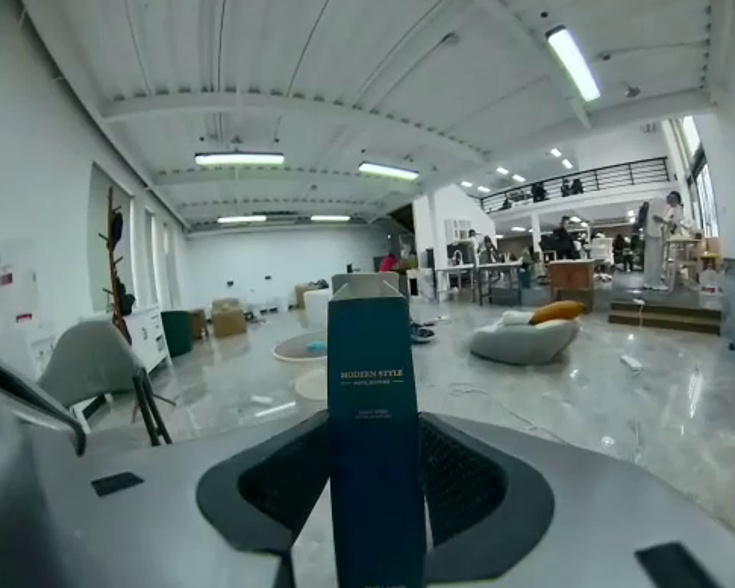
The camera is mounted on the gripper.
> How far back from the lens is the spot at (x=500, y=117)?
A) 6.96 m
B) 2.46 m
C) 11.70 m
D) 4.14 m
B)
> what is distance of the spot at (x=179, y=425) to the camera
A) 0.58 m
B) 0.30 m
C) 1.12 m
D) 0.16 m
C)
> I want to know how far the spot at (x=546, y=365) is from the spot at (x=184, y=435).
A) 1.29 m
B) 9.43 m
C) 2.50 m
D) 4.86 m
C)
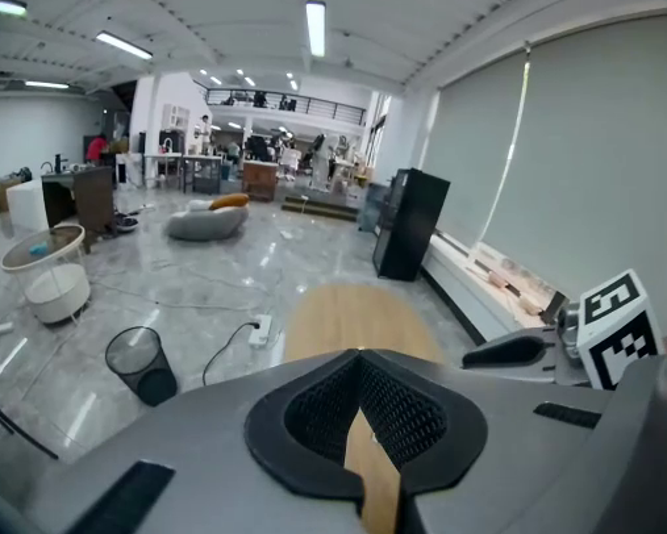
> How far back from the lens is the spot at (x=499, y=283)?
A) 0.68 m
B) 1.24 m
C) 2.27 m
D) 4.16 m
B)
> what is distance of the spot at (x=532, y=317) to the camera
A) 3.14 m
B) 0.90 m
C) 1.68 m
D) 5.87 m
B)
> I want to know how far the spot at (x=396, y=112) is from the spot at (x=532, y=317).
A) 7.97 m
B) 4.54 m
B)
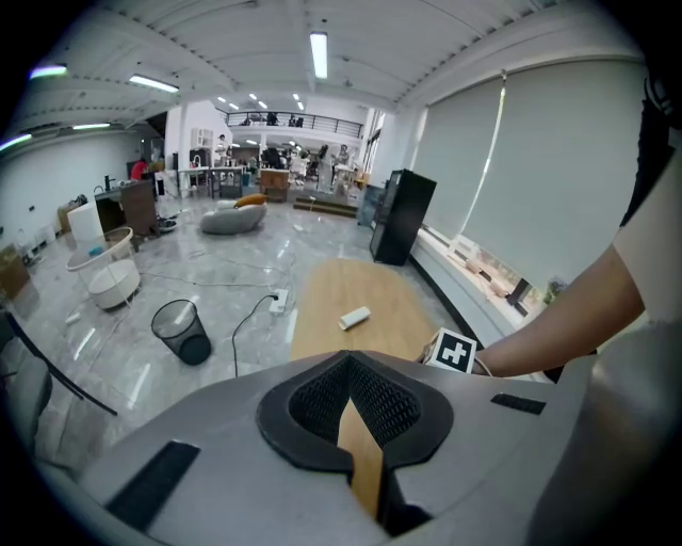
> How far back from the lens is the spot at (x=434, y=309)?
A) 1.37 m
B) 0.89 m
A)
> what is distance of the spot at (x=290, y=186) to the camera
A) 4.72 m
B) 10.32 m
A)
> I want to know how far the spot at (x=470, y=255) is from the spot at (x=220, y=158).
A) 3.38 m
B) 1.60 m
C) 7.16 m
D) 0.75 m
C)
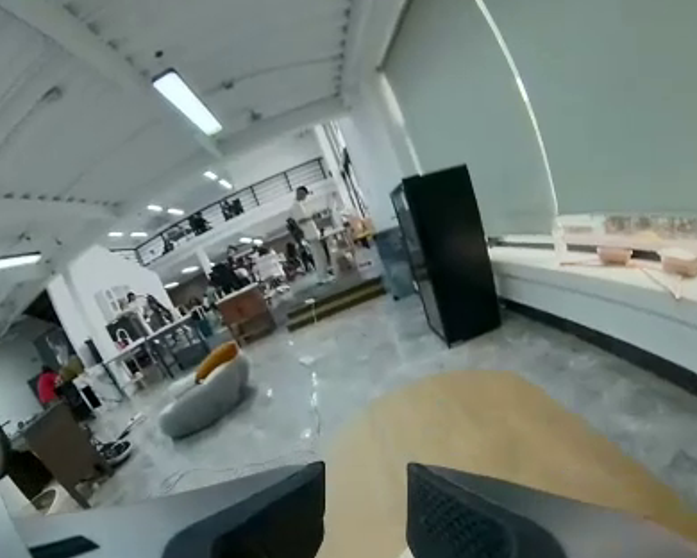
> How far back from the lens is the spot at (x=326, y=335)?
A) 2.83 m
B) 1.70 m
A)
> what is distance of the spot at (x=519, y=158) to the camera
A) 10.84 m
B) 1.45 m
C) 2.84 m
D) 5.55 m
B)
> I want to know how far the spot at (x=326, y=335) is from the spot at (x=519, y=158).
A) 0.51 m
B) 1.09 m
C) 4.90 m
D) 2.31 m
D)
